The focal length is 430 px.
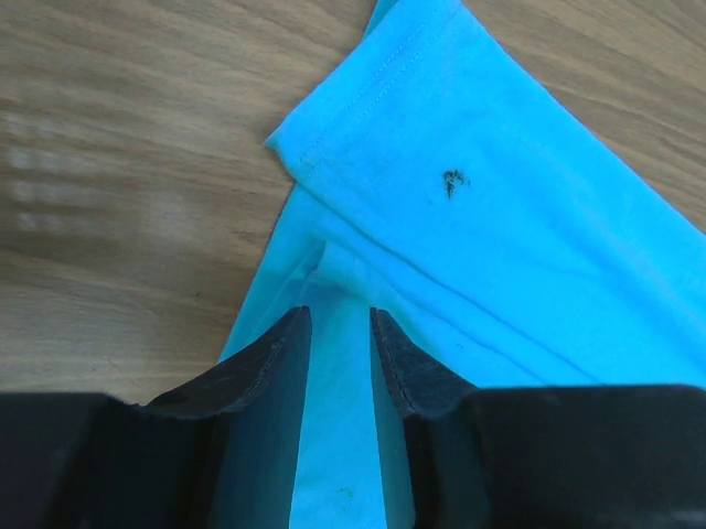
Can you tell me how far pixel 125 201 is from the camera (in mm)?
148

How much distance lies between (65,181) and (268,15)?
0.089 metres

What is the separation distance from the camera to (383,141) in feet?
0.554

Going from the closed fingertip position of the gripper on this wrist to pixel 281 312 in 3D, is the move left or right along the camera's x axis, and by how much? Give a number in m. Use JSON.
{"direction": "left", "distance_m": 0.023}

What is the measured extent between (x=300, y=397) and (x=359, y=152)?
94 mm

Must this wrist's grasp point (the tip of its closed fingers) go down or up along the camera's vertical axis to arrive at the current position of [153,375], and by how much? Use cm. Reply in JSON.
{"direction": "down", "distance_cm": 2.3}

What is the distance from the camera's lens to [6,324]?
143mm

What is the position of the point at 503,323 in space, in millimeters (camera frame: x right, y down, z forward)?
(68, 24, 198)

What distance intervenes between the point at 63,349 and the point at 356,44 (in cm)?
15.3

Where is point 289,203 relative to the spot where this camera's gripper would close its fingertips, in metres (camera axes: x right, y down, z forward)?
(-0.019, -0.042, 0.014)

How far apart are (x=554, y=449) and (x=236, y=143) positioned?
5.83 inches

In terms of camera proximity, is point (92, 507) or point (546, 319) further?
point (546, 319)

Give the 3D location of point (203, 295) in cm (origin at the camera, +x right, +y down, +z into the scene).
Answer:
(-5.7, 0.9, 16.0)

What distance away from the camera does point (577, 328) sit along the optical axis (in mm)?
209

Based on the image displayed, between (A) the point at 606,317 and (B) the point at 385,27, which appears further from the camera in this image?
(A) the point at 606,317

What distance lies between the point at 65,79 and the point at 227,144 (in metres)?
0.053

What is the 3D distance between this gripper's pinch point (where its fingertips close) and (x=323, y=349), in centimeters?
3.2

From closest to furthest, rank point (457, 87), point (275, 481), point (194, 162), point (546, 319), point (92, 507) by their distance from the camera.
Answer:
point (92, 507) → point (275, 481) → point (194, 162) → point (457, 87) → point (546, 319)

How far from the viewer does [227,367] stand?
0.303ft

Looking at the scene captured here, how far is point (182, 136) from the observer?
149mm

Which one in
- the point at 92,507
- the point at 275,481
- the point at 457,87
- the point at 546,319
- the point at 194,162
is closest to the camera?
the point at 92,507

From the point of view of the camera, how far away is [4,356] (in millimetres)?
145

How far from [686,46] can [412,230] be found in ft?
0.537

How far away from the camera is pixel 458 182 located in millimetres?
180

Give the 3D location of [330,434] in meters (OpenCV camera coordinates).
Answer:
(-0.011, 0.070, 0.183)

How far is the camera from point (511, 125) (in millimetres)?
182
